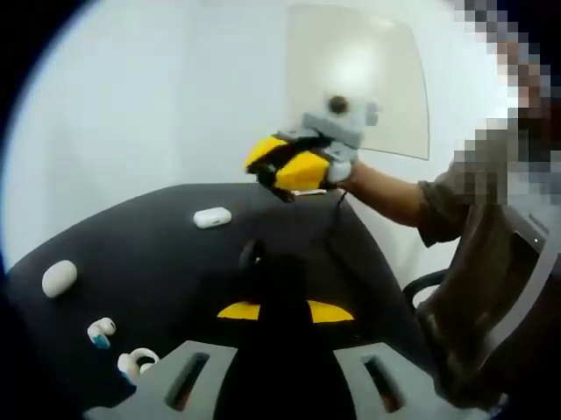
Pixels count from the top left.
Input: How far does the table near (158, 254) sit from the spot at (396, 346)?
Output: The estimated distance from the table near (158, 254) to the spot at (396, 346) is 24.9 cm.
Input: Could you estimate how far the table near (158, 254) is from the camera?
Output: The range from the camera to the table near (158, 254) is 18.2 cm.
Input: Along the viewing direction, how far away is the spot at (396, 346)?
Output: The image puts the spot at (396, 346) at a depth of 8.1 cm.
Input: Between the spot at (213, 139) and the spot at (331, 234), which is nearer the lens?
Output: Comparing the spot at (331, 234) and the spot at (213, 139), the smaller distance from the camera belongs to the spot at (331, 234).
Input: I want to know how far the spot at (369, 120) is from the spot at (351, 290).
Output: The straight-line distance between the spot at (369, 120) and the spot at (351, 290) is 18.6 cm.
